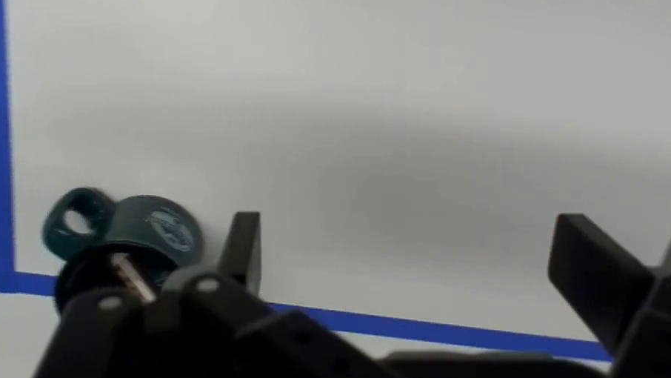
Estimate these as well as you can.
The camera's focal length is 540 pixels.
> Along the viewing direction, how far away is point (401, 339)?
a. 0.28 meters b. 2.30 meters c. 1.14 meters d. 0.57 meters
d. 0.57 meters
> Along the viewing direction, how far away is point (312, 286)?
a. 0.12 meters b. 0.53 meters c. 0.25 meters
b. 0.53 meters
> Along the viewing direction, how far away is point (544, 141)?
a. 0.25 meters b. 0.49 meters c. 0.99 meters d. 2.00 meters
b. 0.49 meters
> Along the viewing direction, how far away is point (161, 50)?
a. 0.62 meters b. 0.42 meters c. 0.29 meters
b. 0.42 meters
